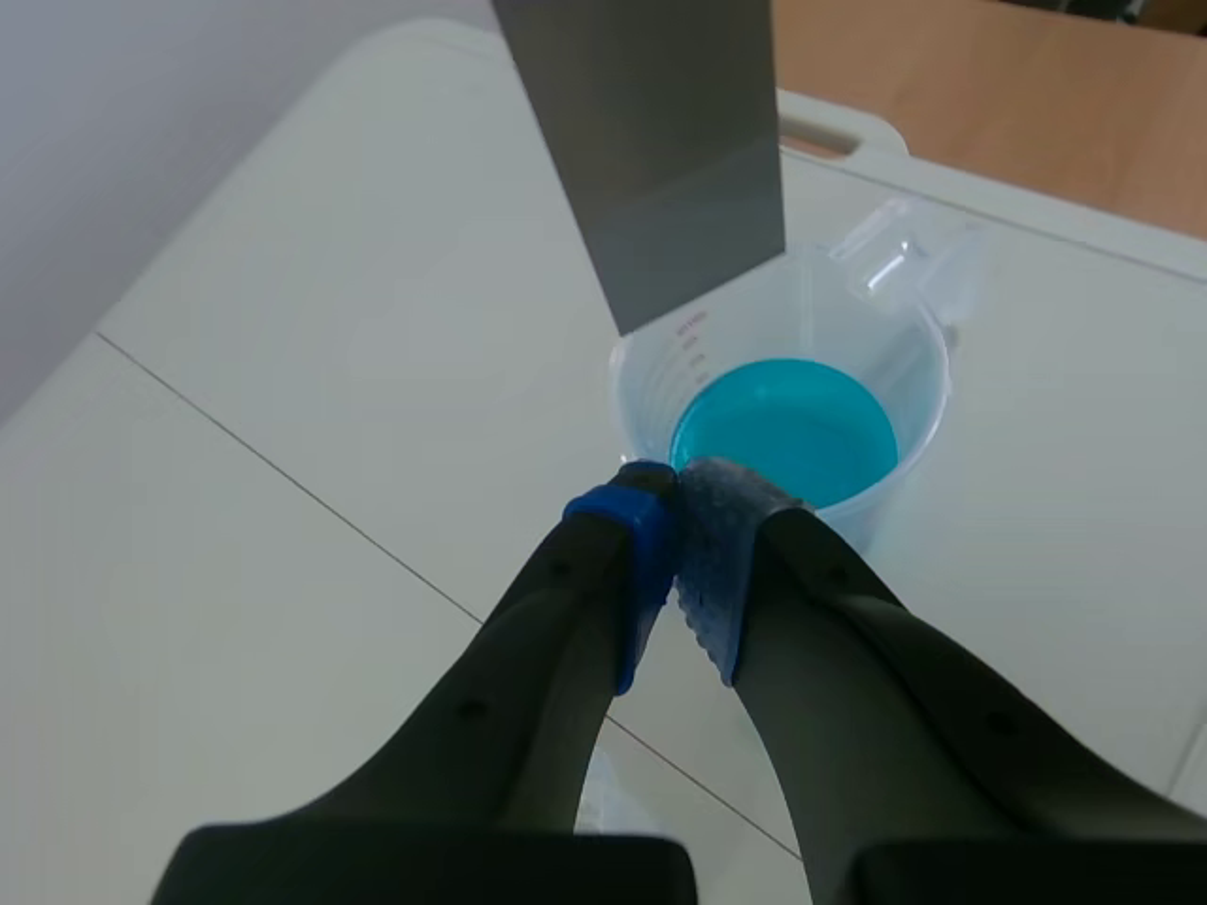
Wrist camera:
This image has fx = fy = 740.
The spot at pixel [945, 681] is 0.19m above the tabletop.
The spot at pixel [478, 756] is 0.21m above the tabletop.
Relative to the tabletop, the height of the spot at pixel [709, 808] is 0.00m.
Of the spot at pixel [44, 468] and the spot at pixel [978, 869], the spot at pixel [978, 869] is higher.
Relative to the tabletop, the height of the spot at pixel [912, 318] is 0.06m.
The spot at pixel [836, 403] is 0.02m above the tabletop.
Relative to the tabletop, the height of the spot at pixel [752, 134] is 0.16m.
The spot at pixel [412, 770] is 0.21m above the tabletop.
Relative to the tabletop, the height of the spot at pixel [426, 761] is 0.21m.
